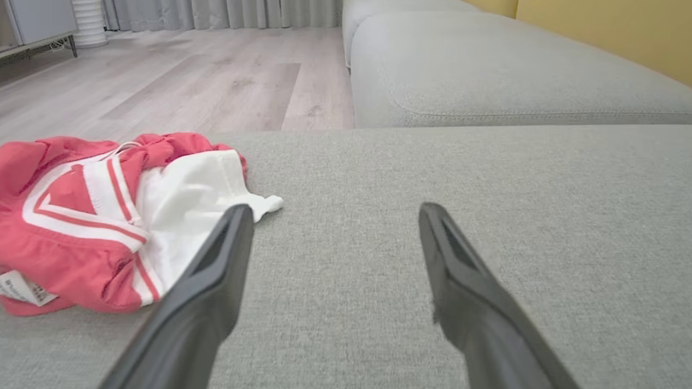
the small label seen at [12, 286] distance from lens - 8.7 in
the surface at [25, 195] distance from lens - 11.0 in
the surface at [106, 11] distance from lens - 135.1 in
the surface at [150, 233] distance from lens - 10.2 in
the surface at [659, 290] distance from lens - 9.0 in
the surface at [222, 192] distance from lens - 11.8 in
